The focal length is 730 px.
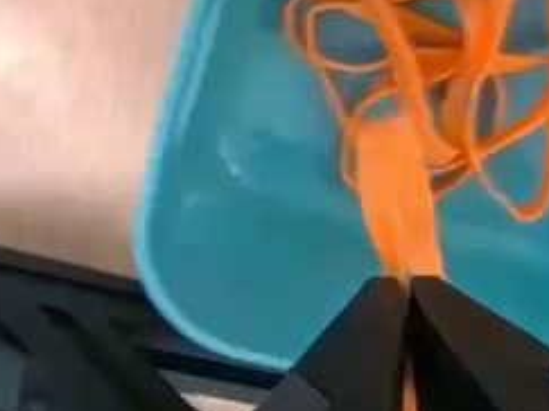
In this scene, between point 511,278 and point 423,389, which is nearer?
point 423,389

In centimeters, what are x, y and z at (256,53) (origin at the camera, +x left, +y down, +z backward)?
(0.4, -3.7, -18.0)

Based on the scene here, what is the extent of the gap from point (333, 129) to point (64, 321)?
8.5cm

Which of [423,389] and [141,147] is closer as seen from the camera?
[423,389]

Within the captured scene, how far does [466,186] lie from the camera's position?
198 mm

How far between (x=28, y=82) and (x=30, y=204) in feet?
0.12

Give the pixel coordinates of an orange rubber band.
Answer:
(391,204)

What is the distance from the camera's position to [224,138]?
0.19m

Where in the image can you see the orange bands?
[473,23]

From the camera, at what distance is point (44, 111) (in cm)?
19.1

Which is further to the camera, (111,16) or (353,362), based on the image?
(111,16)

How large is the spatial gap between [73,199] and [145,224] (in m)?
0.07

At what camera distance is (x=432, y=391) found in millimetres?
83

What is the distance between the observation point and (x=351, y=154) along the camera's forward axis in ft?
0.63

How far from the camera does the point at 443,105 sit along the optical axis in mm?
179

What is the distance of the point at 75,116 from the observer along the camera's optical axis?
7.54 inches

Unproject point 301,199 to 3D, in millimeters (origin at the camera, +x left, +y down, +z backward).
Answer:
(-8, -2, -198)

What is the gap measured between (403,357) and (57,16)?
0.13m

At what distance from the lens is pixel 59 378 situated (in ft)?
0.57
